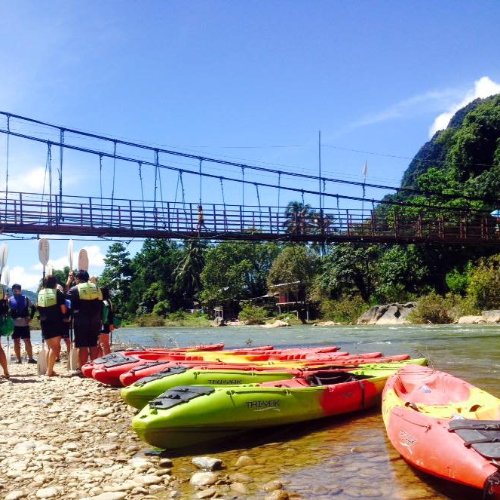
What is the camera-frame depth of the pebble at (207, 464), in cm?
356.4
